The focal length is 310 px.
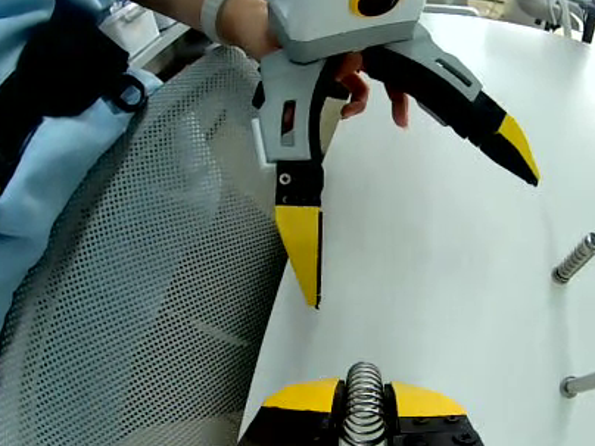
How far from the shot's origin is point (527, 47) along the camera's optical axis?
38.6 centimetres

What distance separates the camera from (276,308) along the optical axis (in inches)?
9.38

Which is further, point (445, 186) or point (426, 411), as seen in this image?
point (445, 186)

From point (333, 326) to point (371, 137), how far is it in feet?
0.665

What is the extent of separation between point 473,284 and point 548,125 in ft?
0.798

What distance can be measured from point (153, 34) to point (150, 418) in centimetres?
148.6

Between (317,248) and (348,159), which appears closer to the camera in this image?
(317,248)

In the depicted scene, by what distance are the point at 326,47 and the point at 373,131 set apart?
0.651 ft

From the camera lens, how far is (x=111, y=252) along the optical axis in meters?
0.196

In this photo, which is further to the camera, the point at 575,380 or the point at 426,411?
the point at 575,380

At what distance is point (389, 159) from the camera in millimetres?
296

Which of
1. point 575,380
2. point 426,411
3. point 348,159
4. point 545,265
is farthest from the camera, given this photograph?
point 348,159

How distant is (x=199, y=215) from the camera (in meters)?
0.256

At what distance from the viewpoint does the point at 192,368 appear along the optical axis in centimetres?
21.9

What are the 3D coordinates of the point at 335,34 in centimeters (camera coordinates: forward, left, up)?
(13.1, -1.4, 9.1)

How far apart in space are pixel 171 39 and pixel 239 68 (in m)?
1.283

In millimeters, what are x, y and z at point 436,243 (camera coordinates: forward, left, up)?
(233, -111, -16)

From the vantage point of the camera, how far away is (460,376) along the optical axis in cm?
17.2

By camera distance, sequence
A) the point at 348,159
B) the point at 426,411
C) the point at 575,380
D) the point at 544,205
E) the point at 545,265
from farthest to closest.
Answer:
the point at 348,159
the point at 544,205
the point at 545,265
the point at 575,380
the point at 426,411

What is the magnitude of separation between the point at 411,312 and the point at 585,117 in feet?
1.201

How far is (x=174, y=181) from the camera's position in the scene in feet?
0.785

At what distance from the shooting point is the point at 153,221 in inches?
8.84

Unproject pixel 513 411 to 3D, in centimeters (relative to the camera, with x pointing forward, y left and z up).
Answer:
(14.4, -13.8, -12.8)
